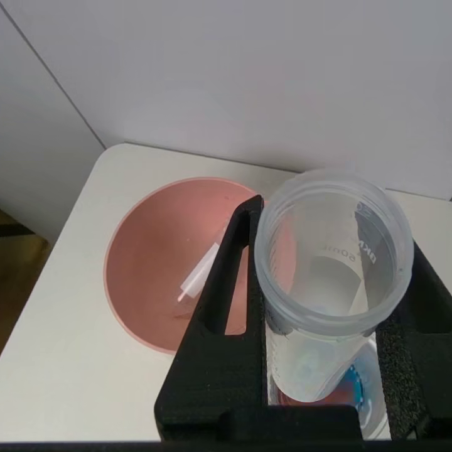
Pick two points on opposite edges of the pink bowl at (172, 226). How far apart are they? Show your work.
Physical size ≈ 14.0 cm
Opposite edges: (126, 329), (202, 177)
Size in the image = √((202 - 126)² + (329 - 177)²) = 170 px
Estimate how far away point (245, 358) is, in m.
0.074
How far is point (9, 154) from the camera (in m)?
0.569
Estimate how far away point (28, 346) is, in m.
0.385
